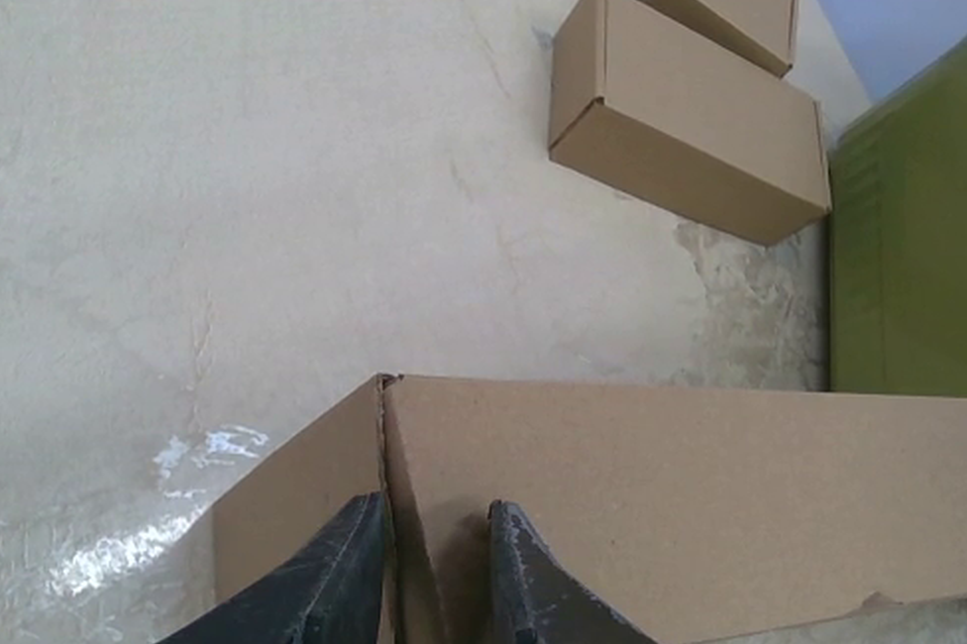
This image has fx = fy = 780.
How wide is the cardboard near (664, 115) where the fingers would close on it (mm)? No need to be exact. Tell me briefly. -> Around 107 mm, I'd say.
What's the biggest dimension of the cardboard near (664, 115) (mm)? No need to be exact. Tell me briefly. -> 195 mm.
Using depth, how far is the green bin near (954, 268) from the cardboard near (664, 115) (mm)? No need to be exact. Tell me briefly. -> Approximately 182 mm.
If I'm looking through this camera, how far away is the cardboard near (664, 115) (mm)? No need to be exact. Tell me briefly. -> Looks like 436 mm.
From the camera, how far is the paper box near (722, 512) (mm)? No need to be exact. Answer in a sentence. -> The depth is 178 mm.
